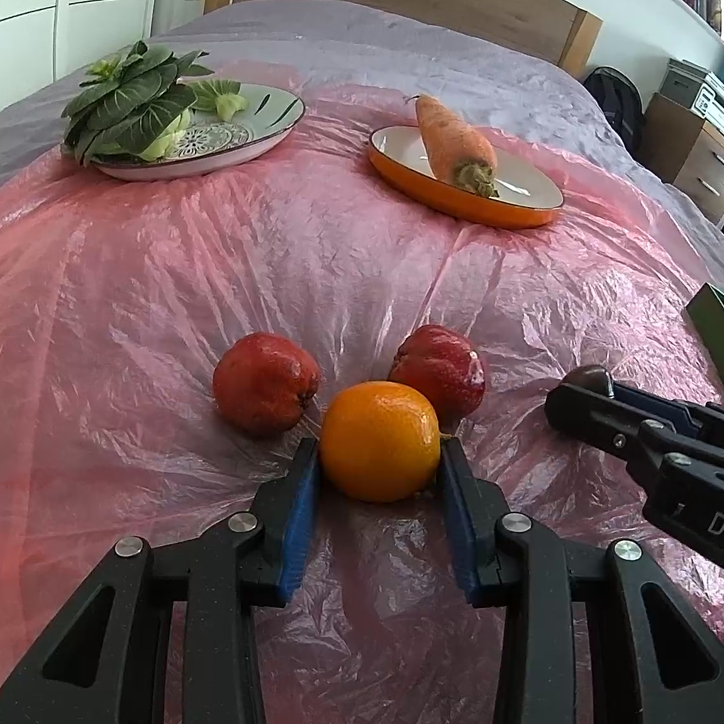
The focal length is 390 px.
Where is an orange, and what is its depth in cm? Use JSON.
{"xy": [379, 443], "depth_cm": 10.4}
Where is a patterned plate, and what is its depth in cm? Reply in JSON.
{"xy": [267, 125], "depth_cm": 29.4}
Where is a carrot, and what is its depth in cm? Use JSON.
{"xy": [463, 159], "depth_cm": 24.0}
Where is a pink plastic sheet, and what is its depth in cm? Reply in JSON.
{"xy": [58, 343], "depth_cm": 10.6}
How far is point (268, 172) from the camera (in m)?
0.223
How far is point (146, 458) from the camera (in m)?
0.097
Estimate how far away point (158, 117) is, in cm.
18.5
